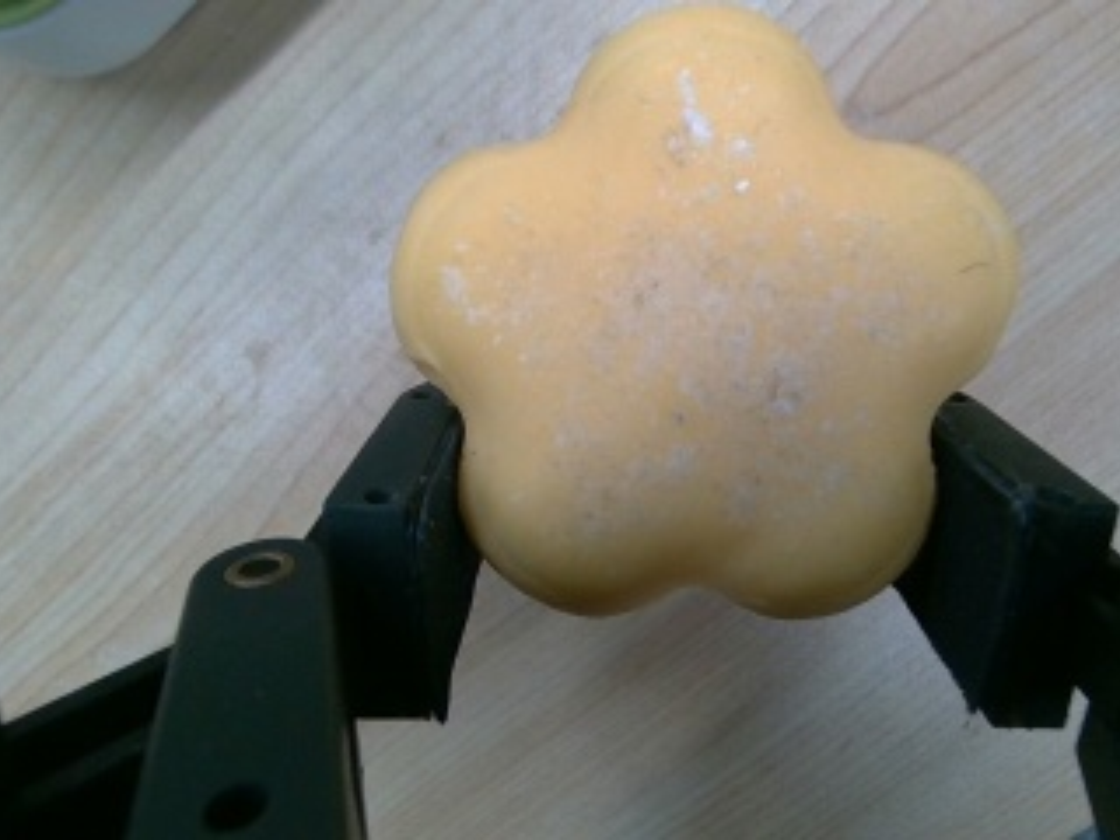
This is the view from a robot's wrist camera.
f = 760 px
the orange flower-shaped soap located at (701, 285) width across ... 0.061 m
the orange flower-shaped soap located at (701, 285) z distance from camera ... 0.071 m
